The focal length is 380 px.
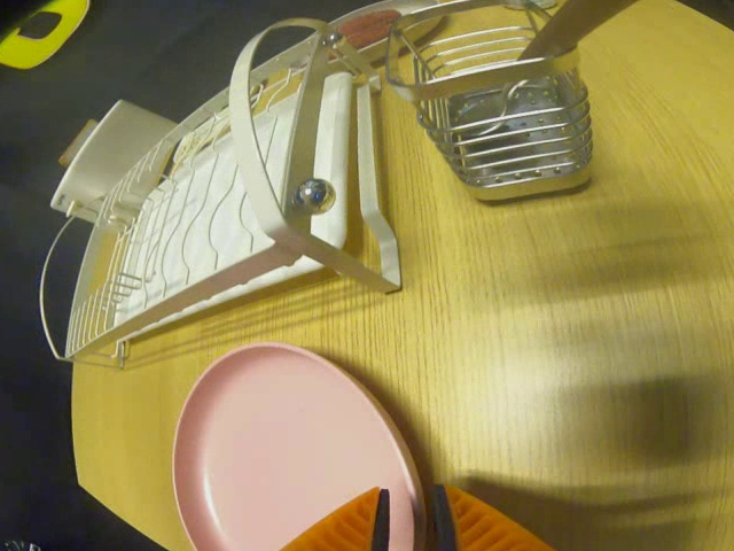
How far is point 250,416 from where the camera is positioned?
0.725 feet

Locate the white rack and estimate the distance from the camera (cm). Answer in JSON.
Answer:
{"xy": [216, 203], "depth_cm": 34.2}

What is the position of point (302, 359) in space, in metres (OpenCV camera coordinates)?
(-0.036, 0.052, 0.200)

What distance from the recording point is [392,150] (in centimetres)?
25.7

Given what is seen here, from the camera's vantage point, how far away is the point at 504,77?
11.5 centimetres

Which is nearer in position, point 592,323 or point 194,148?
point 592,323

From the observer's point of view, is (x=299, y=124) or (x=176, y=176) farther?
(x=176, y=176)

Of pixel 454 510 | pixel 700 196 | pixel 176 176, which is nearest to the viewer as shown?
pixel 454 510

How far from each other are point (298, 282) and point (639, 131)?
0.246 m

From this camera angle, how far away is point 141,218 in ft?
1.509

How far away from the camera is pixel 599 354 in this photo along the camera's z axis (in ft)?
0.448

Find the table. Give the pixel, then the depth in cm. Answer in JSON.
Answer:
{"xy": [696, 261], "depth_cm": 12.6}

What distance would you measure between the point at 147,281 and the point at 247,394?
24.1 cm

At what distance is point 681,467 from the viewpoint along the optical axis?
95mm

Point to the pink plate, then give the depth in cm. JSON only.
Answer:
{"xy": [272, 456], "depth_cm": 20.3}

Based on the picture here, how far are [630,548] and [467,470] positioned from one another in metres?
0.093

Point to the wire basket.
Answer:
[507,117]

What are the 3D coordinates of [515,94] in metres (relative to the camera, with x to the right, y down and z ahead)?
(0.082, -0.129, 0.189)

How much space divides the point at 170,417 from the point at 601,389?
0.335 metres

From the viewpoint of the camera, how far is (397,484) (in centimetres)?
15.0

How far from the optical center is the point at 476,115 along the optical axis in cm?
19.4
